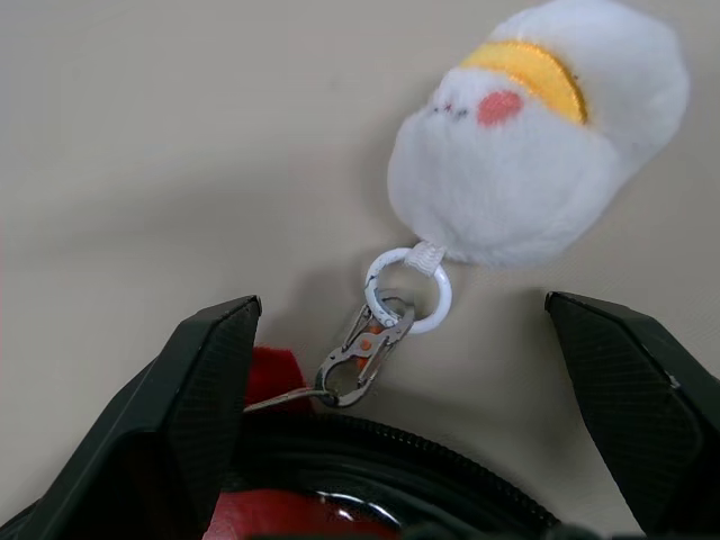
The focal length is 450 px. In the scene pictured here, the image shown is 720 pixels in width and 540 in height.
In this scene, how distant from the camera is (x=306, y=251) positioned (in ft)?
0.416

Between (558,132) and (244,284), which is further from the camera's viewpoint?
(244,284)

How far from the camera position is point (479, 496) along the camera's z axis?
94 millimetres

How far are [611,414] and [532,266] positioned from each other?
0.139 feet

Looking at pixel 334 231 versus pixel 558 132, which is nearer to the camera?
pixel 558 132

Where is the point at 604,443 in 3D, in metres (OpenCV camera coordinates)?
(0.046, 0.032, 0.081)

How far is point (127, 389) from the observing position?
0.212 feet

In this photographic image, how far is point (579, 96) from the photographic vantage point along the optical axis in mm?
95

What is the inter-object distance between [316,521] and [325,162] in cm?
9.7

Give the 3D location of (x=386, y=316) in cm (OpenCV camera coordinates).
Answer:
(0.8, 1.2, 11.1)

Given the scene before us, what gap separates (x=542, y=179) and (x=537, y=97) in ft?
0.058

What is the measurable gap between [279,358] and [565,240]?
7.5 cm

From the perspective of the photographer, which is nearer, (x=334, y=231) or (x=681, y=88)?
(x=681, y=88)

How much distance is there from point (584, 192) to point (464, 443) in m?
0.064

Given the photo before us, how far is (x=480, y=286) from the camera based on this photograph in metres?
0.114

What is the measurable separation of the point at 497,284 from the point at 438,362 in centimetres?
2.5

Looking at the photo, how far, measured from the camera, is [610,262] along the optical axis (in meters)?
0.108

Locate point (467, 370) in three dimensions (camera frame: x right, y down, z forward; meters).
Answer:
(0.028, 0.025, 0.111)

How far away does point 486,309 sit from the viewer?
0.369 feet

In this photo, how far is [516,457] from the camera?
10.4 centimetres

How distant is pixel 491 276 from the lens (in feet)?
0.372
